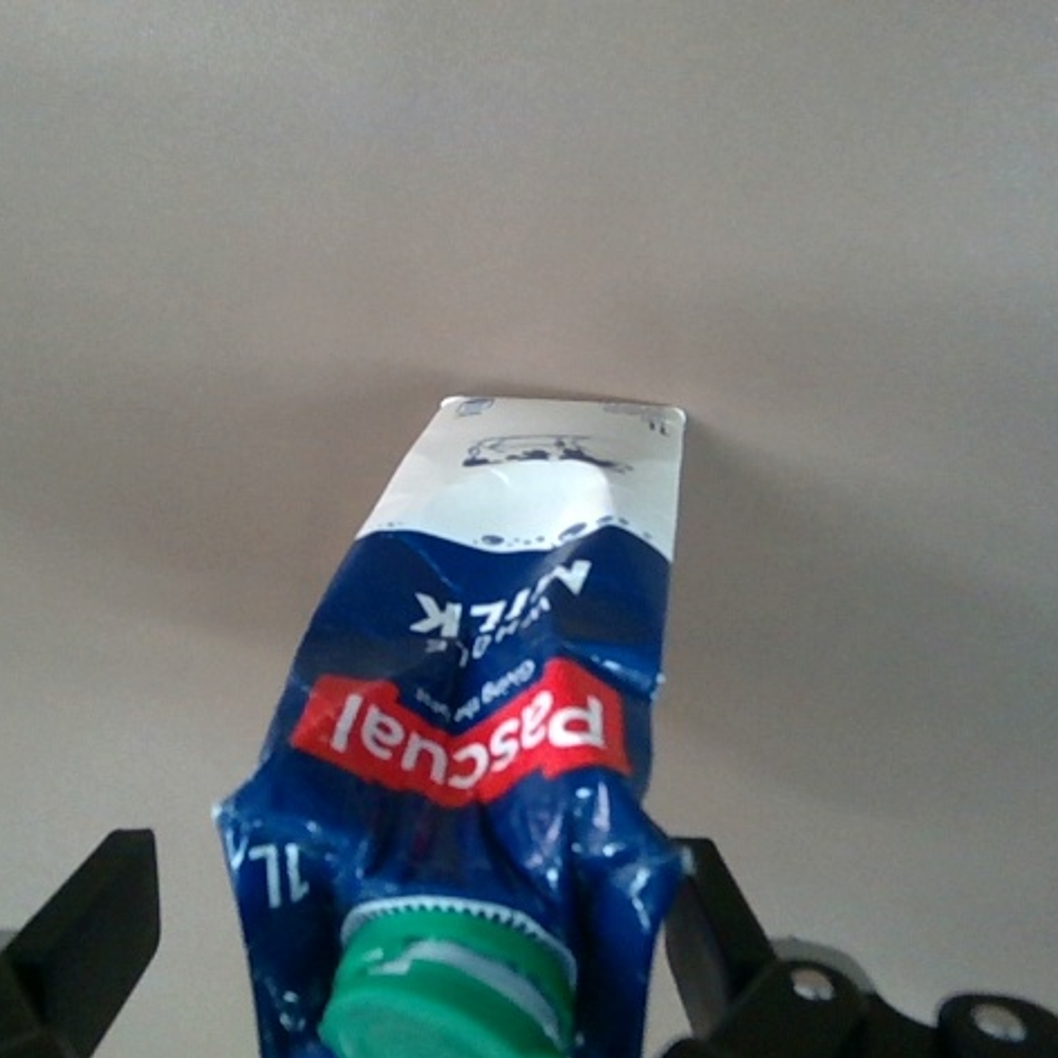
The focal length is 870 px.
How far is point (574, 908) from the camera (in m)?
0.106
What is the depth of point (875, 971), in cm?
34.2
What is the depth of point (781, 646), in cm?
28.8
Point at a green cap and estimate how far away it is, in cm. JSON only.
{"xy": [444, 991], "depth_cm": 9.7}
